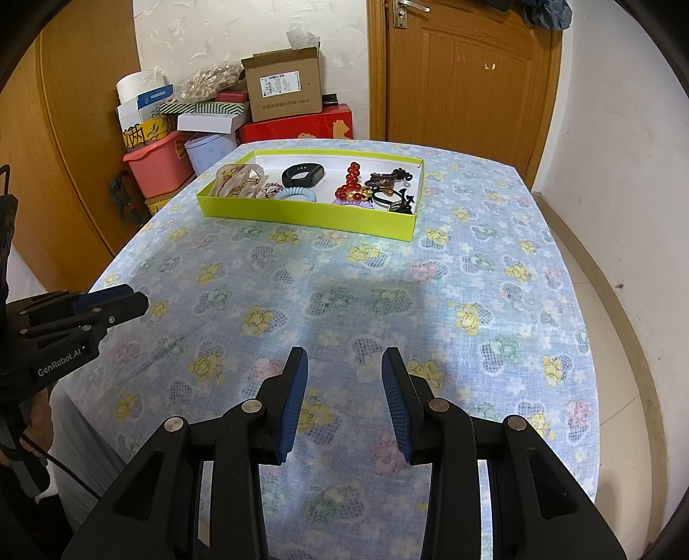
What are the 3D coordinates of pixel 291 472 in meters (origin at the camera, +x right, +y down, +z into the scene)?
(-0.032, 0.113, 0.133)

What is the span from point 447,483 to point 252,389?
154 mm

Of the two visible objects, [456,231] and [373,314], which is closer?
[373,314]

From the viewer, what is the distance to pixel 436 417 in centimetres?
7.0

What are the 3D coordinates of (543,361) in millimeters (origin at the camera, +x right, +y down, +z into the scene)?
(164, 59, 165)

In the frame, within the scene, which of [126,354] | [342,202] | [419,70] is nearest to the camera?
[126,354]

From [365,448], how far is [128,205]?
1038 millimetres

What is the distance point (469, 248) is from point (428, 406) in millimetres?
221

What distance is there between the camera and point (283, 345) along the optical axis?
19.3 centimetres

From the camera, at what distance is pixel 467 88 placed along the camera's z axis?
0.754 metres

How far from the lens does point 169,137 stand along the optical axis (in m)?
0.650

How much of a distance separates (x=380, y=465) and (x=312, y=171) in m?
0.343

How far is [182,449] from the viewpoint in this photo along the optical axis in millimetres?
54

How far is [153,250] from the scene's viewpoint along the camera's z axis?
0.282 metres

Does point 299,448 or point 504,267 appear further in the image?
point 504,267

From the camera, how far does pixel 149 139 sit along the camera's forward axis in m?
0.619

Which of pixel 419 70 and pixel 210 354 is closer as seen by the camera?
pixel 210 354

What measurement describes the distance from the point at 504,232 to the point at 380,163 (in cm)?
19.5

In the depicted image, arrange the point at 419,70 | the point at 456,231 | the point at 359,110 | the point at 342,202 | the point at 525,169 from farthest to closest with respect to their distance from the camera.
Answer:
the point at 525,169
the point at 359,110
the point at 419,70
the point at 342,202
the point at 456,231

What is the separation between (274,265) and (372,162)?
0.219 meters

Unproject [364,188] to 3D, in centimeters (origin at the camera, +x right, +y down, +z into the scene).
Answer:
(2.6, -12.0, 30.1)

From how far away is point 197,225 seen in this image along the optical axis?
30.7cm

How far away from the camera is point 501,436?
0.203ft
